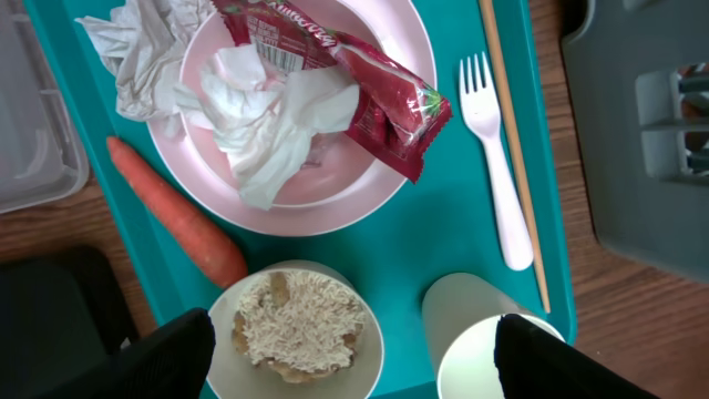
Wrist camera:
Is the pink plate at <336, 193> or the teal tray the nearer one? pink plate
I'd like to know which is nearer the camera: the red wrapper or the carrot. red wrapper
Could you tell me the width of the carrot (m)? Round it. 0.02
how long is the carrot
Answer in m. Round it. 0.12
